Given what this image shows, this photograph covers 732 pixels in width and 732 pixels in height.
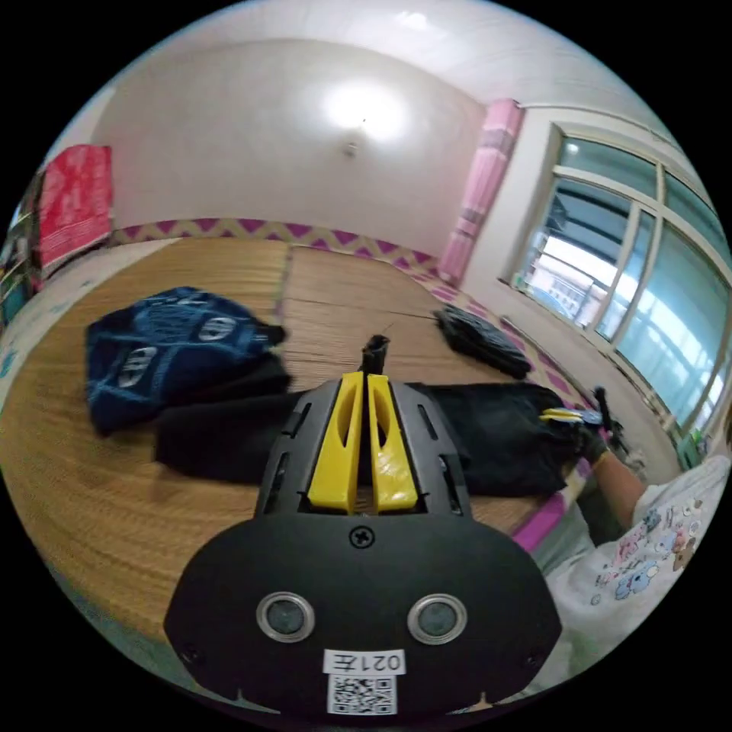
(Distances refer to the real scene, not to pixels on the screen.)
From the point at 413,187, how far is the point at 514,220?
3.116 feet

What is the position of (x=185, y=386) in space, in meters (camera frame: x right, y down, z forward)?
(-0.274, 0.023, 0.248)

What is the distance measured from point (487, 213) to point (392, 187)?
0.916 m

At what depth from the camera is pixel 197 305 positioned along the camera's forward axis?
1.128ft

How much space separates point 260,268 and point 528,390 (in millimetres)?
1234

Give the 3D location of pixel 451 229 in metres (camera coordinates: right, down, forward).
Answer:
(0.853, -1.472, 1.876)

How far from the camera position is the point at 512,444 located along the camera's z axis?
40.4 cm

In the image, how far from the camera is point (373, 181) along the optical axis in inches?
56.84

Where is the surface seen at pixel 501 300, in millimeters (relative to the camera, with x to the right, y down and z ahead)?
(1089, -585, 1536)

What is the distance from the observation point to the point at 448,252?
1.829 meters

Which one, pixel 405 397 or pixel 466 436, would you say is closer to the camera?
pixel 405 397

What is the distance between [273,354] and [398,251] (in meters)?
2.024

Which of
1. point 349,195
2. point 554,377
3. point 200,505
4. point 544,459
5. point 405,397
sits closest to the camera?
point 405,397

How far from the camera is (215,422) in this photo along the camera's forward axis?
0.758ft

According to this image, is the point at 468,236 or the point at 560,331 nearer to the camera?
the point at 560,331

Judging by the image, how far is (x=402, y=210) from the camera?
1.681 meters

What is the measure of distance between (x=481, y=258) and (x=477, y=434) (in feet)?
6.223

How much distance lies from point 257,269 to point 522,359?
1205mm

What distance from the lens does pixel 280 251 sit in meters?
1.261

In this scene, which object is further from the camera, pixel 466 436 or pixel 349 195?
pixel 349 195

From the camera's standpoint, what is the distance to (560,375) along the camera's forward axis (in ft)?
3.248

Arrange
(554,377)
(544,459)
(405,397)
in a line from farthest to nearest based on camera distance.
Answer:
(554,377) > (544,459) > (405,397)

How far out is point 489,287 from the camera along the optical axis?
1637 millimetres
